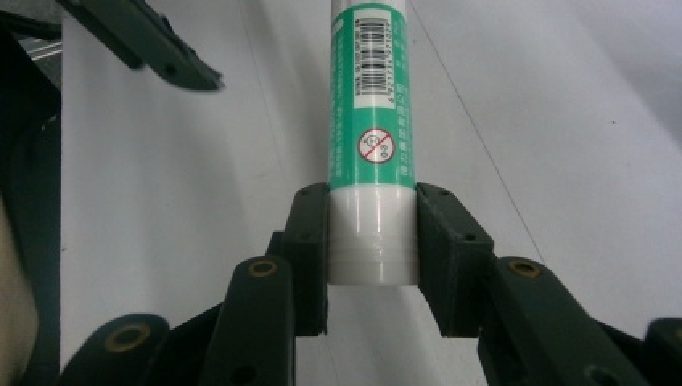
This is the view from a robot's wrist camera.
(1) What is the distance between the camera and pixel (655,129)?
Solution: Looks like 15.5 centimeters.
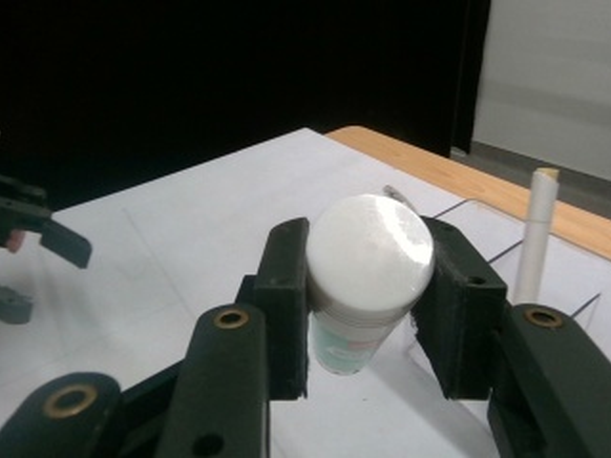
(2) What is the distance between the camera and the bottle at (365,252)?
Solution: Looks like 8.8 centimeters.
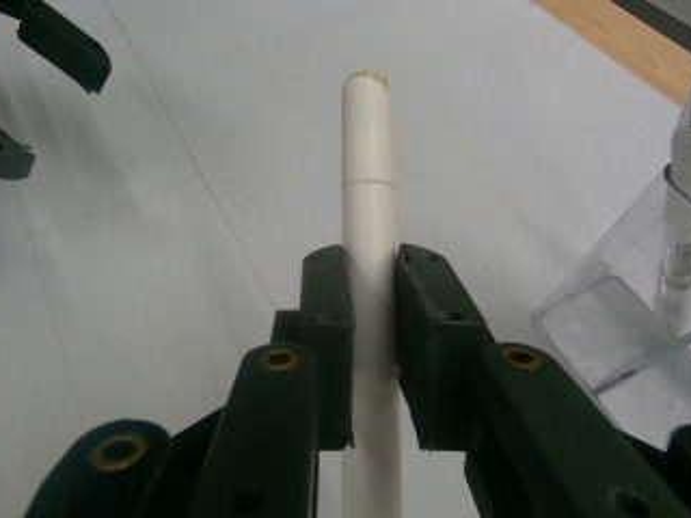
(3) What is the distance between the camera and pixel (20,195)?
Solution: Looks like 24.4 centimeters.
